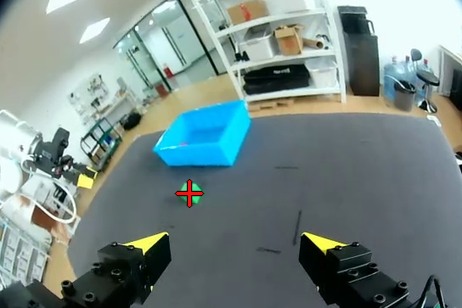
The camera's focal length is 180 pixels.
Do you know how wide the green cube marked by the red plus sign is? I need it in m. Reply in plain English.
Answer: That'd be about 0.047m.
